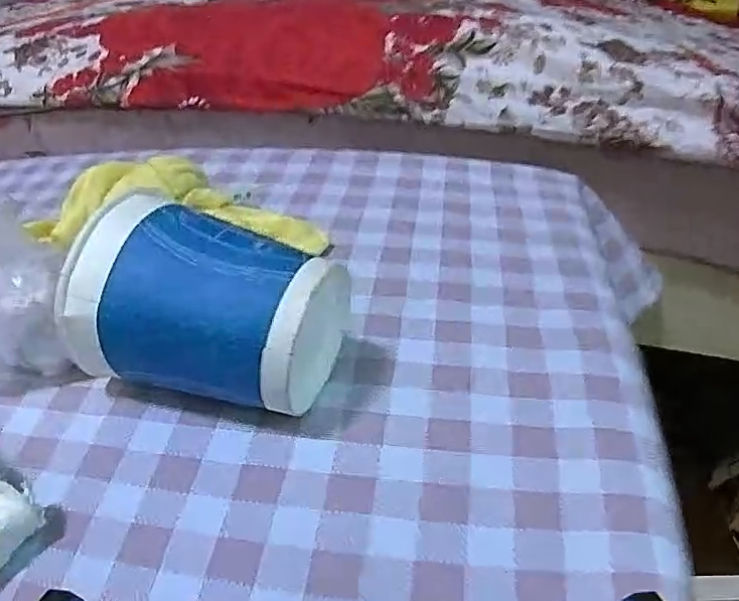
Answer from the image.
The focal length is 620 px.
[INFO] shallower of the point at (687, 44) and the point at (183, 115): the point at (183, 115)
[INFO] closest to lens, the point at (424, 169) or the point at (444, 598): the point at (444, 598)
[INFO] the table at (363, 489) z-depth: 18 centimeters
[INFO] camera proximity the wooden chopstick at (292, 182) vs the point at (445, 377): not found
